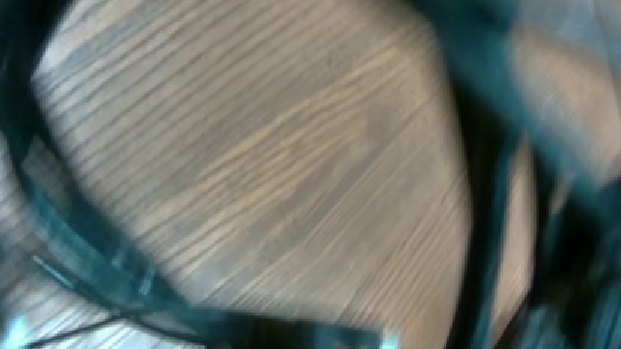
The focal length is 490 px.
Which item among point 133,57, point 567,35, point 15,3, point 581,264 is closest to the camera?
point 581,264

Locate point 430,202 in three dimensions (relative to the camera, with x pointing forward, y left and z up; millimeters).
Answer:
(485, -119, -29)

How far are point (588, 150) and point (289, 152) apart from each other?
1.846 feet

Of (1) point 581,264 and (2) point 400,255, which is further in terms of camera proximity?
(2) point 400,255

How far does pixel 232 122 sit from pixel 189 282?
0.373 ft

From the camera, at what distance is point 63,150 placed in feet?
0.89

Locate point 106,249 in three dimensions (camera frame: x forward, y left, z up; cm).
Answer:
(28.6, 12.1, -4.5)

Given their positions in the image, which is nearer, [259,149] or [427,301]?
[259,149]

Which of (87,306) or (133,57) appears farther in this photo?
(133,57)

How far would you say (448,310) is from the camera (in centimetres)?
50.3

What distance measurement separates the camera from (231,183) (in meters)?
0.34

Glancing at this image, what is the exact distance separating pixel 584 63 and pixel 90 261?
2.376ft

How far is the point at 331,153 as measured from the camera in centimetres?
40.2

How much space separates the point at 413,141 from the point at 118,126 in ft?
0.92

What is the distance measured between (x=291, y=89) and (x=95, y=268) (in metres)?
0.19

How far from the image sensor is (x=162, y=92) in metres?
0.31

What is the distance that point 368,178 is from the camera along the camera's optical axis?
1.412 feet

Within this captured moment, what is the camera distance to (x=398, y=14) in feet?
1.51

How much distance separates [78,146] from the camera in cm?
27.7

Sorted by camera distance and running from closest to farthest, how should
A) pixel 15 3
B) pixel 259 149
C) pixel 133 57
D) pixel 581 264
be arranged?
pixel 581 264 < pixel 15 3 < pixel 133 57 < pixel 259 149

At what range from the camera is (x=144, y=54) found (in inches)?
11.97

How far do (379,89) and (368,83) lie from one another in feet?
0.05

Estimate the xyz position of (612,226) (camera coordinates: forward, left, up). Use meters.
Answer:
(0.061, -0.038, -0.007)
